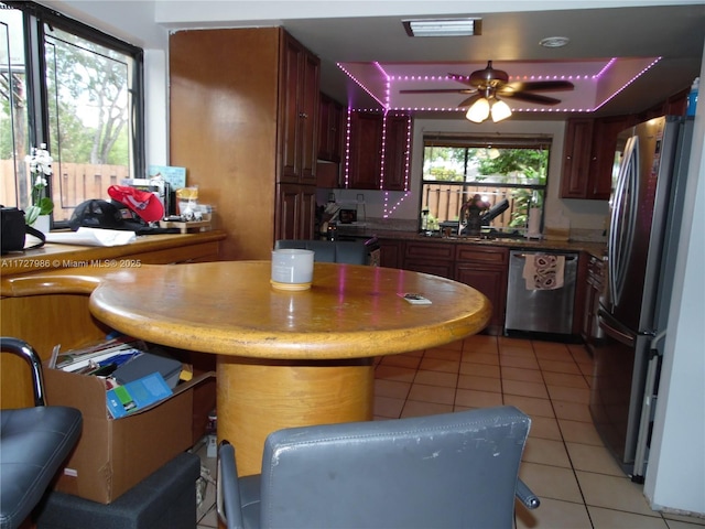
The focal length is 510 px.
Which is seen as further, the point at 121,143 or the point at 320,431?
the point at 121,143

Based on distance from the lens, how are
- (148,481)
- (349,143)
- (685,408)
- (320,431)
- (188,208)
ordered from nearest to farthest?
(320,431)
(148,481)
(685,408)
(188,208)
(349,143)

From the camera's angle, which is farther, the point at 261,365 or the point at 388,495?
the point at 261,365

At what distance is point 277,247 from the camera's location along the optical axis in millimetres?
2547

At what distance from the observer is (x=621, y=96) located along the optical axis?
4004 millimetres

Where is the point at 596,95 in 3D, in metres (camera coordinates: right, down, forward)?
(2.14, -1.49, 4.45)

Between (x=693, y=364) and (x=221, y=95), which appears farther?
(x=221, y=95)

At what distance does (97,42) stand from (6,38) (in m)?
0.58

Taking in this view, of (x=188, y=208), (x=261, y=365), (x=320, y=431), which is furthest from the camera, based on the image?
(x=188, y=208)

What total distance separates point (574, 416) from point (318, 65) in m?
2.72

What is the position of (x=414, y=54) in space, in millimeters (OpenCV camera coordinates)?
(391, -1319, 3188)

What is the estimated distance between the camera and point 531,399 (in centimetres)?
319

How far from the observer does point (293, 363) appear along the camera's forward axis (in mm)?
1308

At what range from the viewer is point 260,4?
8.84ft

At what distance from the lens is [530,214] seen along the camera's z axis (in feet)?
17.2

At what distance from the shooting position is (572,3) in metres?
2.34

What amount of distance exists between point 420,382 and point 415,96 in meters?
2.82

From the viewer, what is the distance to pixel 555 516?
2.02 metres

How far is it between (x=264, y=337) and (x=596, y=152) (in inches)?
188

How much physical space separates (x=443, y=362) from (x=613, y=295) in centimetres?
152

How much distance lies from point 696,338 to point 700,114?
0.90 meters

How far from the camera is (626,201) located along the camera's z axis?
2473 mm

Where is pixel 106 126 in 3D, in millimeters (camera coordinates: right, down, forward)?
(-1329, -746, 2736)
